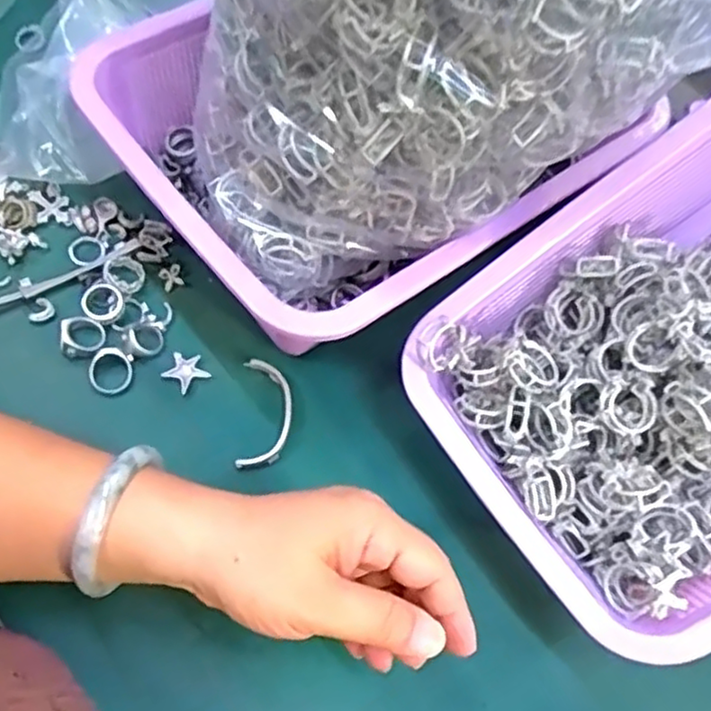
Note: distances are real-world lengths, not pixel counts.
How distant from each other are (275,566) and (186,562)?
1.42 inches

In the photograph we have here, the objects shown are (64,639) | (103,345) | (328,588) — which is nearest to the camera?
(328,588)

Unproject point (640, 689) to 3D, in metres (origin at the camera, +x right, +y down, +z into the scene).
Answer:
(0.141, 0.169, 0.358)

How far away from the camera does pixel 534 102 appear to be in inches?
11.58

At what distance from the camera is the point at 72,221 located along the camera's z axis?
420 millimetres

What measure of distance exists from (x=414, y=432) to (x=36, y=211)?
0.262m

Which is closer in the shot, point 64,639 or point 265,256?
point 64,639

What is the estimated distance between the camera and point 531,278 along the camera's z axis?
380mm

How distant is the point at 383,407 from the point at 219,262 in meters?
0.130

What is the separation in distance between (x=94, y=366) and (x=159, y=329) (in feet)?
0.147

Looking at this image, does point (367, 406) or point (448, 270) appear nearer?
point (448, 270)

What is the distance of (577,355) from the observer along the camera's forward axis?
0.378 metres

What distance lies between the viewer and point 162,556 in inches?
10.42

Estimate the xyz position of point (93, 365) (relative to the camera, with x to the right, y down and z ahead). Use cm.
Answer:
(-14.4, 0.6, 37.1)

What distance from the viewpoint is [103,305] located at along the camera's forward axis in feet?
1.291

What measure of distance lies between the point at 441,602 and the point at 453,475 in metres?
0.117

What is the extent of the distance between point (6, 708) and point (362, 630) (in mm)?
130

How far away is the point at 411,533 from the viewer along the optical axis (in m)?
0.282

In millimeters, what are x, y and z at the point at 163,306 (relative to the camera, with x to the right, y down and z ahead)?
(-114, -28, 407)

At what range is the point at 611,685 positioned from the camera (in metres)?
0.357

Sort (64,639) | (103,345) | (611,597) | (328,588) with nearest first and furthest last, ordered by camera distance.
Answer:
(328,588) < (64,639) < (611,597) < (103,345)

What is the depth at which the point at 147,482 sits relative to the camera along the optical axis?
281 millimetres
